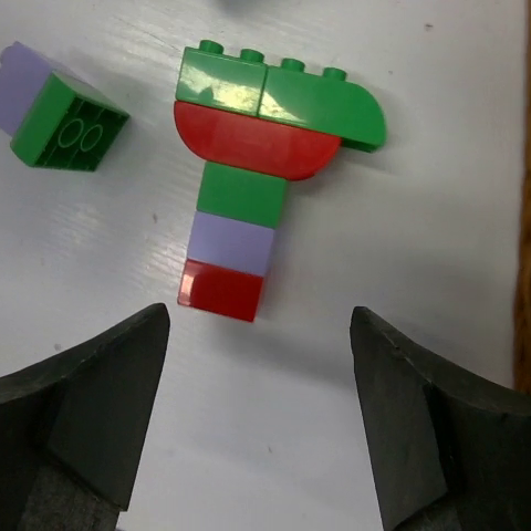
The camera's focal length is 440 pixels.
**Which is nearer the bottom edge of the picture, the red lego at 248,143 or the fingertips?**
The fingertips.

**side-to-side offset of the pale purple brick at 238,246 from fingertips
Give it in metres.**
0.008 meters to the left.

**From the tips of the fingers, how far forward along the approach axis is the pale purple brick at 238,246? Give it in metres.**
0.030 meters.

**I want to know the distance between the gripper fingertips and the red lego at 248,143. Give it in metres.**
0.063 meters.

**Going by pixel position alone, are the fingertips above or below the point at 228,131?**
Below.

